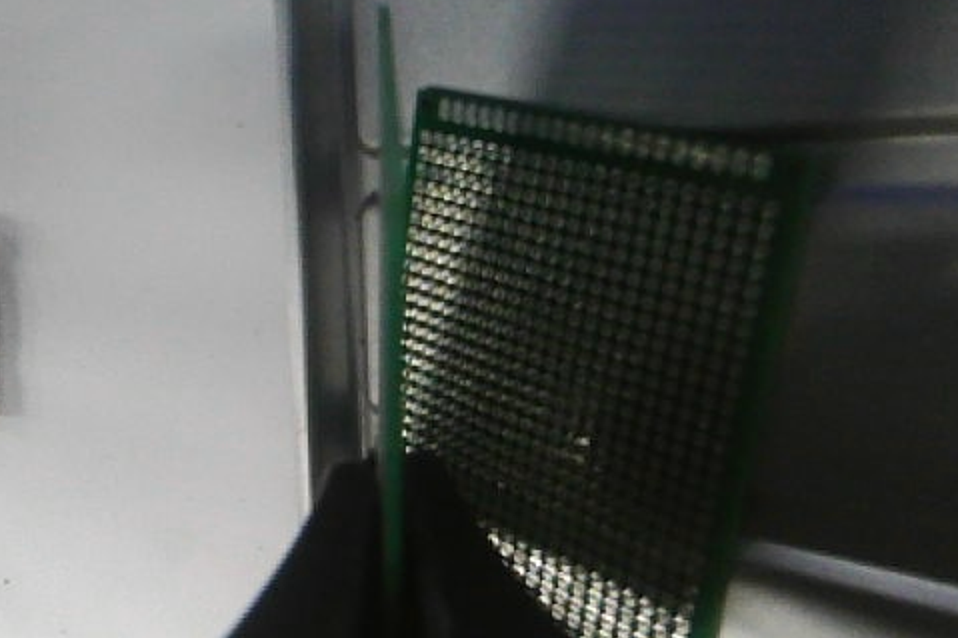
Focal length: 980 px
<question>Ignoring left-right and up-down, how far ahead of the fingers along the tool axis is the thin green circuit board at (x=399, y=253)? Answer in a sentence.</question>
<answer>Depth-wise, along the approach, the thin green circuit board at (x=399, y=253) lies in front of the fingers by 3.3 centimetres.</answer>
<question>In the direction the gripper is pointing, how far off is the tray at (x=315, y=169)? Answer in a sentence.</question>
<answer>Projected onto the approach axis, the distance from the fingertips to the tray at (x=315, y=169) comes to 6.3 centimetres.</answer>
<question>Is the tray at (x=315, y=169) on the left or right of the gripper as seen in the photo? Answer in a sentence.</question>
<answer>Compared with the jaws, the tray at (x=315, y=169) is off to the left.</answer>
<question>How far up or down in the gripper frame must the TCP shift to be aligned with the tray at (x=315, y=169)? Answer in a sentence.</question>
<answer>In the tool frame, the vertical correction needed to align with the tray at (x=315, y=169) is 2.8 centimetres up.</answer>
